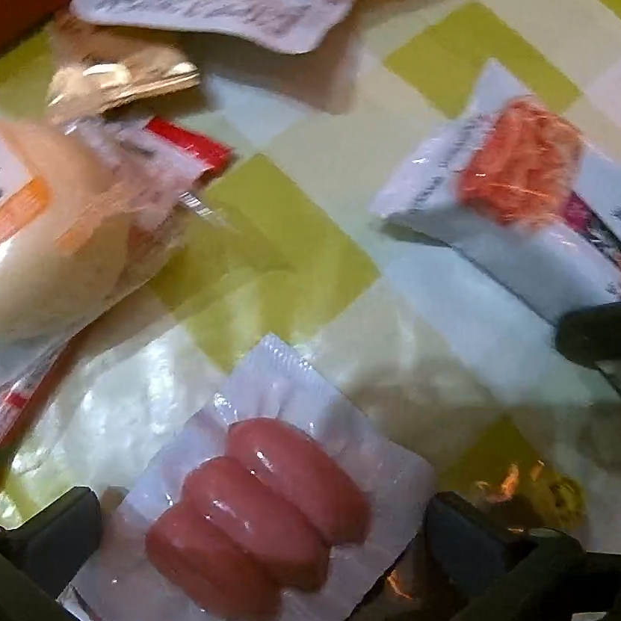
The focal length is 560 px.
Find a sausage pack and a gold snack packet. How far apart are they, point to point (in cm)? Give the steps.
Sausage pack: pixel (261, 524), depth ≈ 12.8 cm
Gold snack packet: pixel (108, 69), depth ≈ 14.4 cm
Gap in the image plane ≈ 13.4 cm
Depth gap = 14.4 - 12.8 = 1.6 cm
Straight-line distance = √(gap in the image plane² + depth gap²) = √(13.4² + 1.6²) = 13.5 cm
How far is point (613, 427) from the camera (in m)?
0.138
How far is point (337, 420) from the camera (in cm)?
14.1
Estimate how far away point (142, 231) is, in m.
0.134
